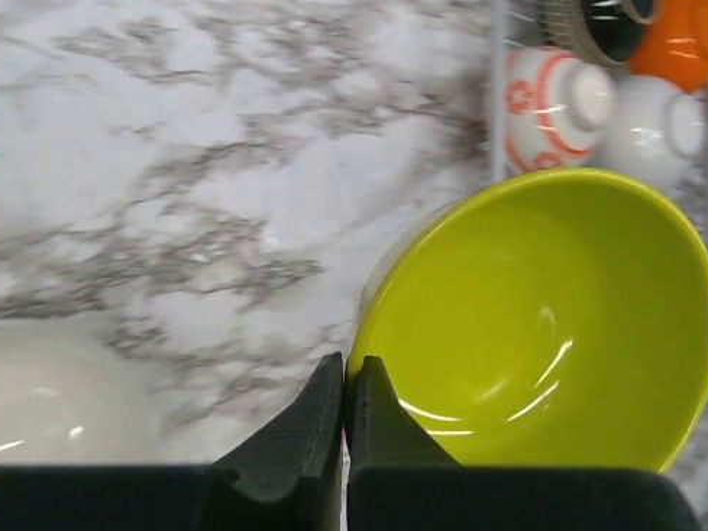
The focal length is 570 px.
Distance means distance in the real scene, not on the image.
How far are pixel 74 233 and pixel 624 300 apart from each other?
309 mm

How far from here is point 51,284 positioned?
341 millimetres

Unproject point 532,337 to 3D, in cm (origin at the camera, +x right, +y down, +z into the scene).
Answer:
(6.1, 2.5, 19.1)

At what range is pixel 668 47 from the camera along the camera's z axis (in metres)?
0.517

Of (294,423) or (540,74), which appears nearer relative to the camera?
(294,423)

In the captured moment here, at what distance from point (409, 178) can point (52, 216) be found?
26.0 cm

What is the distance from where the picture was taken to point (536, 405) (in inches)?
7.61

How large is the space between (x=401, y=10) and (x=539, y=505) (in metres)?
0.497

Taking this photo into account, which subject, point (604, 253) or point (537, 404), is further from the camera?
point (537, 404)

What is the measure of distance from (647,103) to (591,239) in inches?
14.90

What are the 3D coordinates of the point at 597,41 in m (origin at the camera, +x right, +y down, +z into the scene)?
(0.203, -0.187, 0.471)

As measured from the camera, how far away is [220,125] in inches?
15.60

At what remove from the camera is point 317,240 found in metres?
0.426

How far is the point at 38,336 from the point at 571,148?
0.392 meters

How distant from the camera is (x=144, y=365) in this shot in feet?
1.188

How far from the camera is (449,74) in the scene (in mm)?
496

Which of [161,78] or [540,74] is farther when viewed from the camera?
[540,74]

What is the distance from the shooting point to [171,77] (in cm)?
38.2

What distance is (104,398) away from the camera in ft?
1.149

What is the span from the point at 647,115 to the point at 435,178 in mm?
188

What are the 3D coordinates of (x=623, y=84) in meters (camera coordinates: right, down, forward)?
(0.235, -0.158, 0.491)

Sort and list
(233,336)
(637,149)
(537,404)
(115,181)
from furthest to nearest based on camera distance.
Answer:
(637,149), (233,336), (115,181), (537,404)

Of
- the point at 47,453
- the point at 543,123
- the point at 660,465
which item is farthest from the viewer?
the point at 543,123
